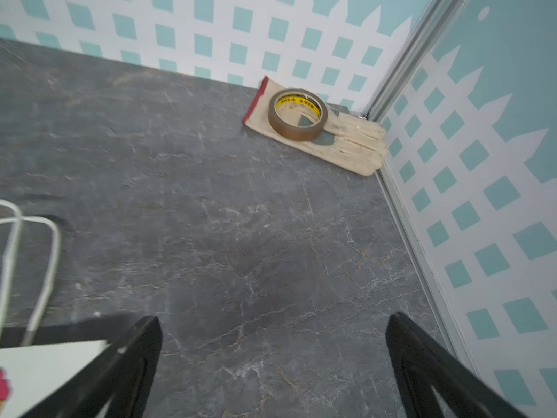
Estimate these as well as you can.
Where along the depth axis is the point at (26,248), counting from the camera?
~0.204 meters.

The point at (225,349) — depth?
~0.210 meters.

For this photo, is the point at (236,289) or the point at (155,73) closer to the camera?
The point at (236,289).

